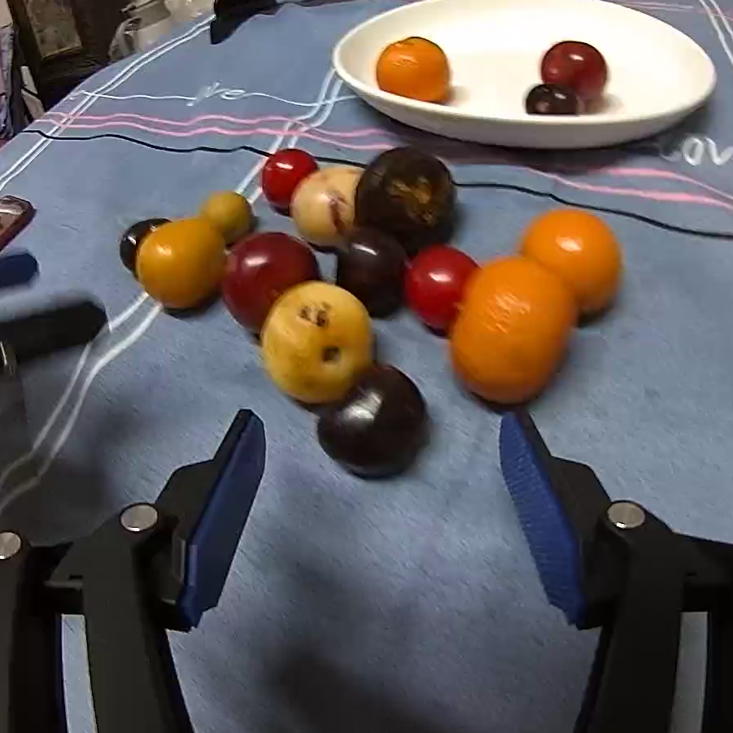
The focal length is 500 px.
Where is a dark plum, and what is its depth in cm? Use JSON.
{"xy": [373, 421], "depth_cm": 13.6}
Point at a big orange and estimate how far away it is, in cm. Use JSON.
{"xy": [512, 329], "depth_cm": 13.4}
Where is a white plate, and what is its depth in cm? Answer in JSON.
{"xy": [653, 30], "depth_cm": 30.4}
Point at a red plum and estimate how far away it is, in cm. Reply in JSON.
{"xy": [573, 67], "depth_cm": 24.6}
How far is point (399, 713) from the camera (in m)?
0.094
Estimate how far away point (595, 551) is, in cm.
6.9
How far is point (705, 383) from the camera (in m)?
0.144
